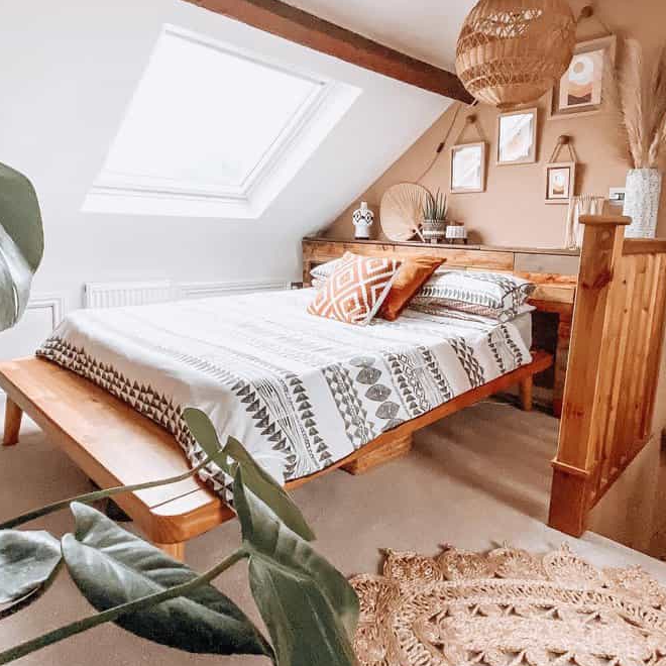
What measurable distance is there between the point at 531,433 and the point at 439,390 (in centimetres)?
93

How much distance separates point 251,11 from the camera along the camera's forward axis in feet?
7.17

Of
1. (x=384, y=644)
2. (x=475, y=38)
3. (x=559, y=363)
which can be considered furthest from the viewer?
(x=559, y=363)

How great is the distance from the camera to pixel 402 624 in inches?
56.6

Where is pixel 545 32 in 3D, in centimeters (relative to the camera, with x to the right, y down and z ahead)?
(84, -119, 193)

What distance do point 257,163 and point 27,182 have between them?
344 centimetres

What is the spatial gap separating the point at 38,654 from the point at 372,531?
103 centimetres

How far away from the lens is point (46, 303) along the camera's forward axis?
3.04 m

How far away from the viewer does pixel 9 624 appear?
4.52ft

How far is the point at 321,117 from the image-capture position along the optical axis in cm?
329

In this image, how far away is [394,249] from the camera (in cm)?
363

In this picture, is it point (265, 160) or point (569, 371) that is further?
point (265, 160)

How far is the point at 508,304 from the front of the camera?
2.58 metres

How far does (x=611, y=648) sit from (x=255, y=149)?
3.24m

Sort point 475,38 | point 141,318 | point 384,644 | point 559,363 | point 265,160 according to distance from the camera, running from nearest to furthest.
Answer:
point 384,644 → point 475,38 → point 141,318 → point 559,363 → point 265,160

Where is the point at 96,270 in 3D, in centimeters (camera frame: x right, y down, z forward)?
(-156, -41, 327)

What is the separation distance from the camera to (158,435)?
5.34 feet

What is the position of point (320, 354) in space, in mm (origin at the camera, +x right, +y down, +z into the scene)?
(-49, 77, 1919)

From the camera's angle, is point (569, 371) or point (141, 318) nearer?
point (569, 371)

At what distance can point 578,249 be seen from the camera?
2.79 metres

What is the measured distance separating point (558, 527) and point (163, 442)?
4.60 ft

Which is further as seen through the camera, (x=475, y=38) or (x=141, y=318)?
(x=141, y=318)

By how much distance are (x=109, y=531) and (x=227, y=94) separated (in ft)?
10.3
